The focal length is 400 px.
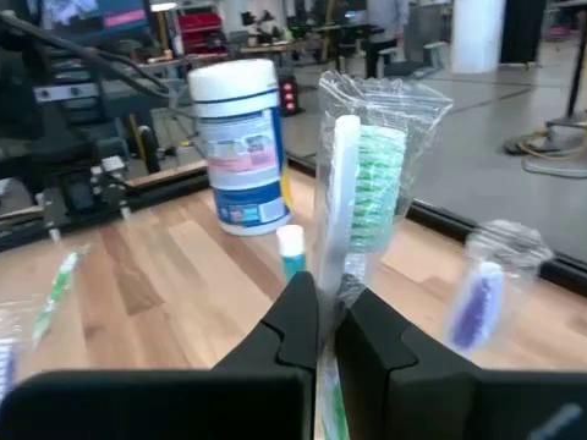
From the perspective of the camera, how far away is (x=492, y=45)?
5.590 metres

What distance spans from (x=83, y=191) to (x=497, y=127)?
157.60 inches

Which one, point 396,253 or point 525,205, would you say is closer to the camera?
point 396,253

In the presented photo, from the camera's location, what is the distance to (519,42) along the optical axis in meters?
5.637

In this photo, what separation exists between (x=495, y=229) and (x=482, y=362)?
0.183 m

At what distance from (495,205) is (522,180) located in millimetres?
476

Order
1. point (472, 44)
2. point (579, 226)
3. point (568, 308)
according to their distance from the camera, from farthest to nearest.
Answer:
1. point (472, 44)
2. point (579, 226)
3. point (568, 308)

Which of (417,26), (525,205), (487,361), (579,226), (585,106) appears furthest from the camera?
(417,26)

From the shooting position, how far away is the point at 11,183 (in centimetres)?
92.9

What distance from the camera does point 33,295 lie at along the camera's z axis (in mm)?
464

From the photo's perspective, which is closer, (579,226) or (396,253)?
(396,253)

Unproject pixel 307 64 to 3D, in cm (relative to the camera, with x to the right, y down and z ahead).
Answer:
(18.9, -212.4, 542.2)

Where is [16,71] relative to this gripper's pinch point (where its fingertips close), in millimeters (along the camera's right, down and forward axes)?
(-195, -119, 153)

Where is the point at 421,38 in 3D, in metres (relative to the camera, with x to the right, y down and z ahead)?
(1.422, -2.024, 4.446)

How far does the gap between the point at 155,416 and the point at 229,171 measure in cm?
47.3

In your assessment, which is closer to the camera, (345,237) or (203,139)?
(345,237)

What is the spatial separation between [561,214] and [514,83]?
3686 mm

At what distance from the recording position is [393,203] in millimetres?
85

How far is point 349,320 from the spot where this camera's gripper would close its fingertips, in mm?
30

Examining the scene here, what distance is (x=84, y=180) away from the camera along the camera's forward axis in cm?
61.7

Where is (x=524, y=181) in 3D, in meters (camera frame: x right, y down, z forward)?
(1.553, -0.260, 2.699)

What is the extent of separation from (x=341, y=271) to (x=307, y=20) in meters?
5.488

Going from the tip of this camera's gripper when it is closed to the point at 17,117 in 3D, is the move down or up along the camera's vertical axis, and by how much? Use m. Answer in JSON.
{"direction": "up", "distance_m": 0.089}

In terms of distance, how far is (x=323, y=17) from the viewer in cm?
490.3

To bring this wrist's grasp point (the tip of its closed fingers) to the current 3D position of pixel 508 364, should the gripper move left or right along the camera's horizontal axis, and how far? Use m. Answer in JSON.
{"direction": "right", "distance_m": 0.155}

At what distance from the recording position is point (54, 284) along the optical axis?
0.482 meters

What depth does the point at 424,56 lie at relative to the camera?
14.712ft
